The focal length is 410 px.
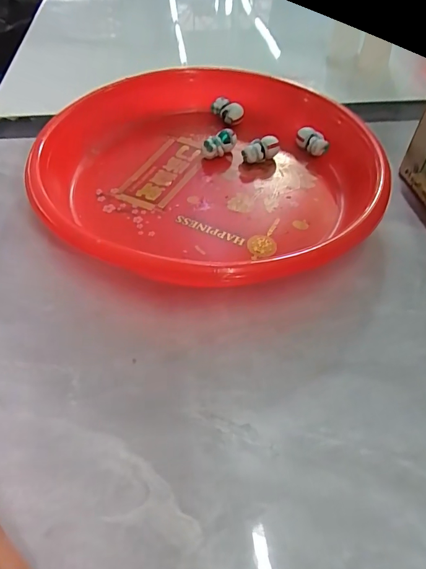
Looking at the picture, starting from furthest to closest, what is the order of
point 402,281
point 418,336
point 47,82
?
point 47,82 → point 402,281 → point 418,336

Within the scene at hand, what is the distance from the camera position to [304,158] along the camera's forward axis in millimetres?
276

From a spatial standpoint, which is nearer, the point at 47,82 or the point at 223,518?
the point at 223,518

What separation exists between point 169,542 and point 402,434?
95 mm

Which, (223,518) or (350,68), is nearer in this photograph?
(223,518)

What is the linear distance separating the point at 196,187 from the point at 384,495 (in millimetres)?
182

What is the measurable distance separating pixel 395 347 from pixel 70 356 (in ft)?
0.470

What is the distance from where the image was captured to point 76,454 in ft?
0.497

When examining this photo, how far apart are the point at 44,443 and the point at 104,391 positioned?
28mm

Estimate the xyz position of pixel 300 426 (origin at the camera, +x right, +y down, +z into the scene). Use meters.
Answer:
(0.034, 0.055, 0.160)

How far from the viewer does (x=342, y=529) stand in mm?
138

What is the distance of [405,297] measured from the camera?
20.3 cm

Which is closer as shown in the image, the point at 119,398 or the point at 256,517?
the point at 256,517

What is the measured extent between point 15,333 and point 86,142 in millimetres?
139

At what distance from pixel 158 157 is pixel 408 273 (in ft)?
0.551

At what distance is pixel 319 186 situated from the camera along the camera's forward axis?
256mm

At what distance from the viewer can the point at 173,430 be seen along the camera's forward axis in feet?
0.520

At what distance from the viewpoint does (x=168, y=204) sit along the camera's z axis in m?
0.238

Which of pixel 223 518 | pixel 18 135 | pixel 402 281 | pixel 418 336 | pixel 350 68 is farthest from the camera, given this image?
pixel 350 68

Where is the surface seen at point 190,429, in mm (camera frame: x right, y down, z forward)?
(-9, 56, 158)

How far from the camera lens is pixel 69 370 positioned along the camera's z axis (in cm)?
17.3

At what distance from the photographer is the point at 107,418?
161 millimetres

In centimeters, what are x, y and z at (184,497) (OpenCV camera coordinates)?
(-1.0, 7.4, 14.3)
